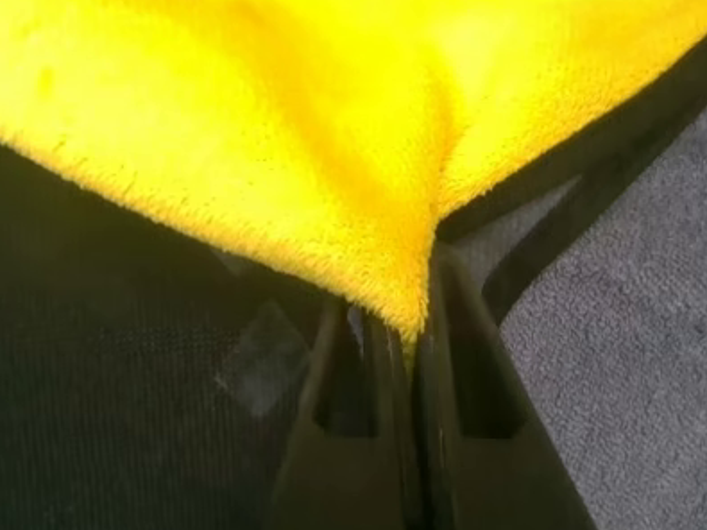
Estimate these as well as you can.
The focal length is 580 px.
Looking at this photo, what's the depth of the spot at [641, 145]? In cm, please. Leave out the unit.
16.6
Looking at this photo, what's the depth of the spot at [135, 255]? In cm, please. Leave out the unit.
15.6
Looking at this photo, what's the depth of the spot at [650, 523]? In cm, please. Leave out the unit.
16.6
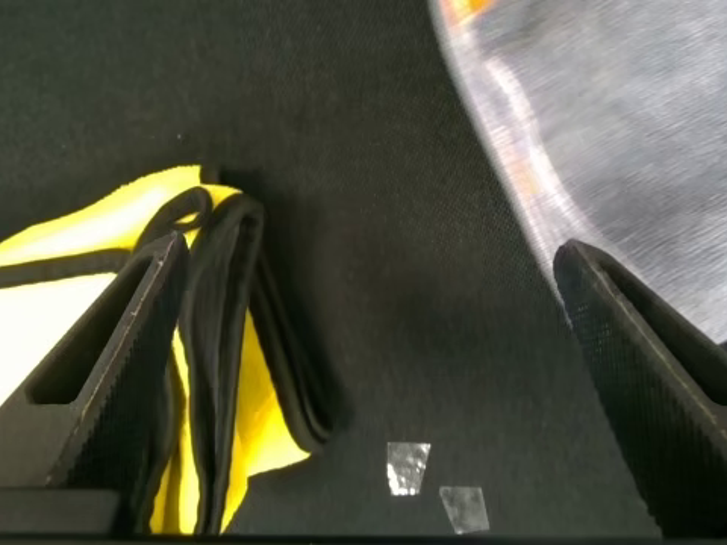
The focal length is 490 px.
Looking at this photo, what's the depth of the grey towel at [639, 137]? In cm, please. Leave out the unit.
20.7
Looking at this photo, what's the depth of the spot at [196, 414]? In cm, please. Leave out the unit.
16.6
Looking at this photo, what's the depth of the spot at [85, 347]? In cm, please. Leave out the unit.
8.4
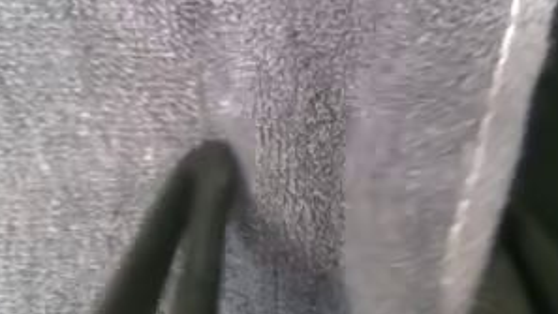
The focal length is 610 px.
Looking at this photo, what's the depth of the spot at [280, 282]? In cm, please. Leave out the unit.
13.0
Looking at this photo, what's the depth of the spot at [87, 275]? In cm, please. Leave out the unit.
13.6
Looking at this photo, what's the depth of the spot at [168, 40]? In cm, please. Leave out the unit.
12.4
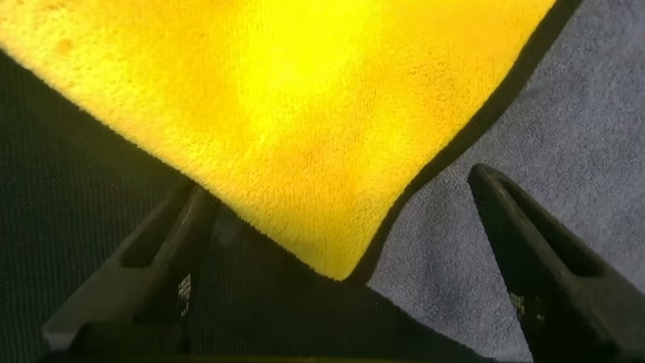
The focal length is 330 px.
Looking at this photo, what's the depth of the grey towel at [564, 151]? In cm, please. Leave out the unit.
17.0
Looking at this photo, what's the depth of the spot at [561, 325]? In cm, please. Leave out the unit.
7.4
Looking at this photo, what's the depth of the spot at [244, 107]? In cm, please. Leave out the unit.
10.7
